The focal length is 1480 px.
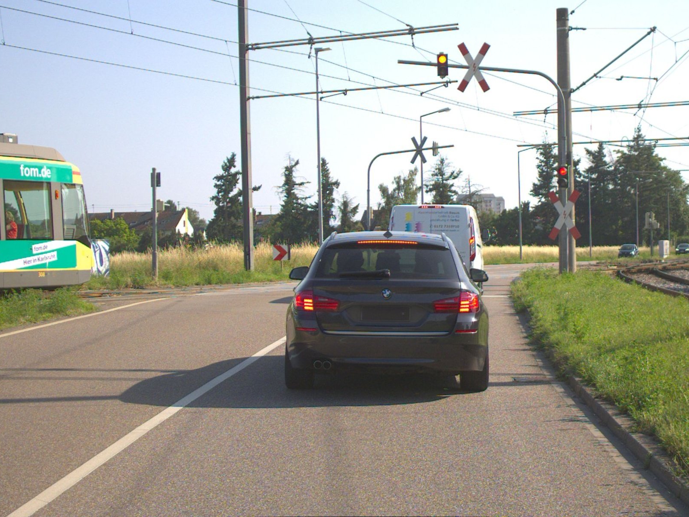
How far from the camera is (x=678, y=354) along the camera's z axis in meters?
13.7

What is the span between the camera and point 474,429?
11.2 m

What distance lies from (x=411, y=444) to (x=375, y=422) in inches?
48.8

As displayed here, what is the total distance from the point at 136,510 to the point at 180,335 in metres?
12.1

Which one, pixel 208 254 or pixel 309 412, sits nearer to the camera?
pixel 309 412

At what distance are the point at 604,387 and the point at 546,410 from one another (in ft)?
3.55

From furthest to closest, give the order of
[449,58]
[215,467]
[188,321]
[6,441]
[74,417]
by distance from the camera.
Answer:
1. [449,58]
2. [188,321]
3. [74,417]
4. [6,441]
5. [215,467]

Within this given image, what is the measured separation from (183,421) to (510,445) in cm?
273

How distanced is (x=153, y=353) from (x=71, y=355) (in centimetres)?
95

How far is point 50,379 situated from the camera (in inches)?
572

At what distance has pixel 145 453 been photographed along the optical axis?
32.6 feet

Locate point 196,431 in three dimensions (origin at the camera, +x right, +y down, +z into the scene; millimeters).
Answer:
(-1094, 1272, 10932)

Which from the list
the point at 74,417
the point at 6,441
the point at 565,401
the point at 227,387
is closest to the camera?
the point at 6,441

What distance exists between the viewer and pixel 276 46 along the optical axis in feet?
154

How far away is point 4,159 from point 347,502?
23546mm

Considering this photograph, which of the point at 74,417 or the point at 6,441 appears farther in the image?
the point at 74,417

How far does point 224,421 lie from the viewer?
11642 millimetres

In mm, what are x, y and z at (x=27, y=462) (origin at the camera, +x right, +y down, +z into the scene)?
(-2049, 1306, 9572)

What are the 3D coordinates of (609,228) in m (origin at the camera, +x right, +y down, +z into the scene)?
(6.64, -0.74, 36.81)

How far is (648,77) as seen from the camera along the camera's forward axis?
132ft

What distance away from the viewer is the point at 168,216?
136 ft

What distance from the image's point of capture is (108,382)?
1419 cm

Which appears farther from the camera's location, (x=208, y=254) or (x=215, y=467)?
(x=208, y=254)
